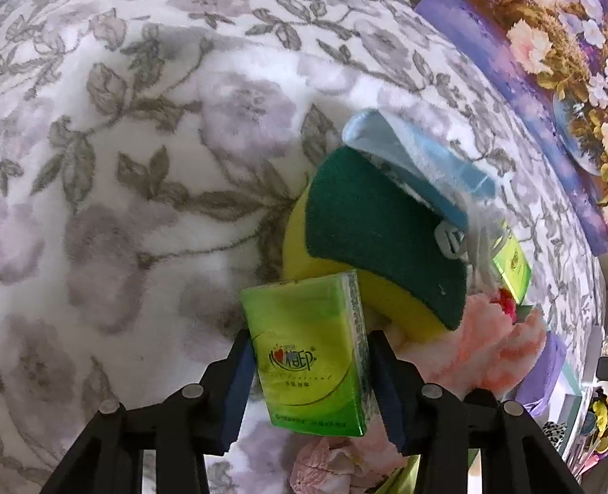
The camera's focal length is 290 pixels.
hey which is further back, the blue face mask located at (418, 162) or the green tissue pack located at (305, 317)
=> blue face mask
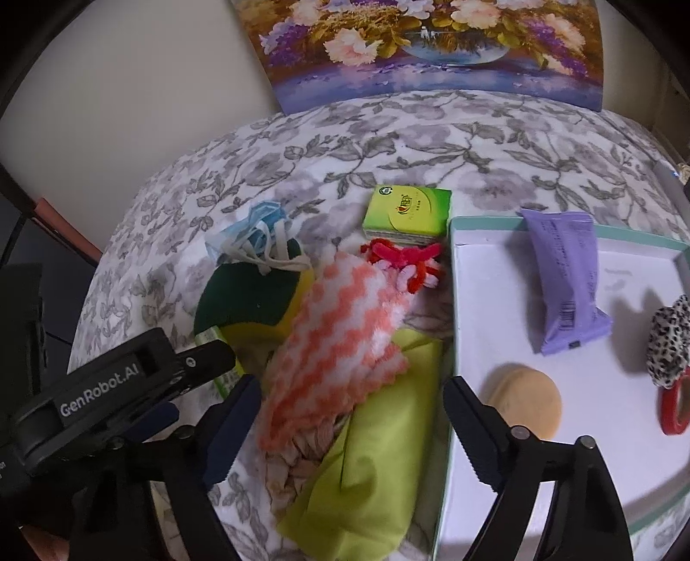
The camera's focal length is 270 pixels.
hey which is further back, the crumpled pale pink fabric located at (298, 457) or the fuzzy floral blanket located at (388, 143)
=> fuzzy floral blanket
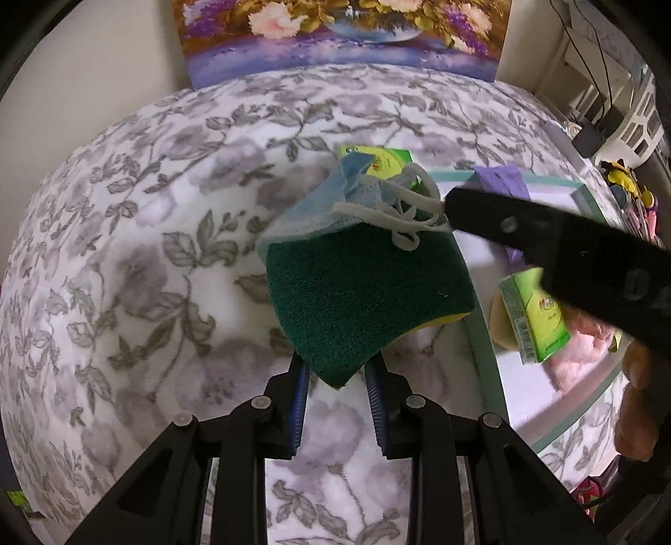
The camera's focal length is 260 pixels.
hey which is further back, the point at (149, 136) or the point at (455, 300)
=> point at (149, 136)
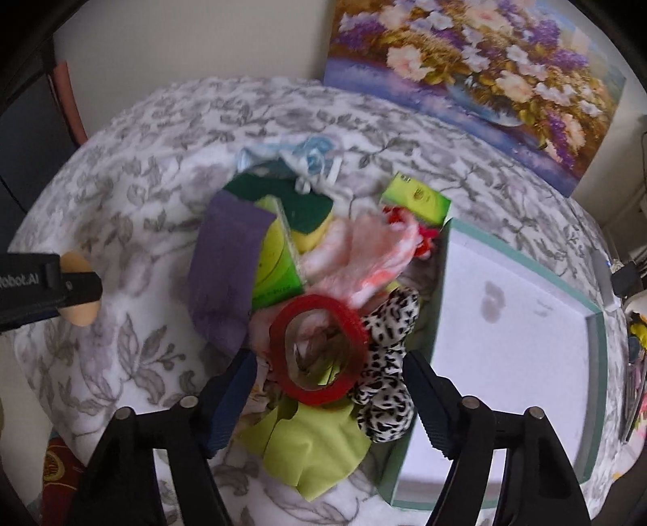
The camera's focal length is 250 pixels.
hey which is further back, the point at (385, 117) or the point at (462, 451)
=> point at (385, 117)
